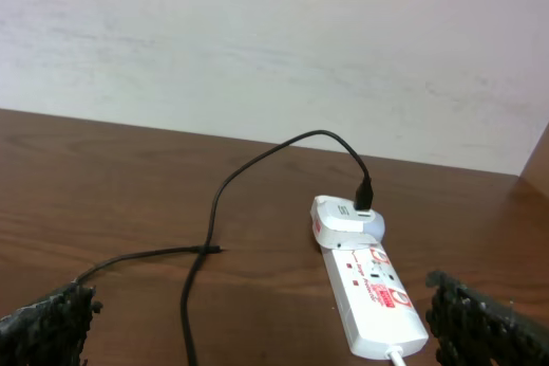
Q: How far to the left or right of where the gripper is pointing is the white adapter @ 386,334? Tell me briefly.
A: Approximately 0.102 metres right.
Q: What is the projected distance from the fingertips to the white adapter @ 386,334 along the approach direction? Tell me briefly.
A: Around 0.121 metres to go.
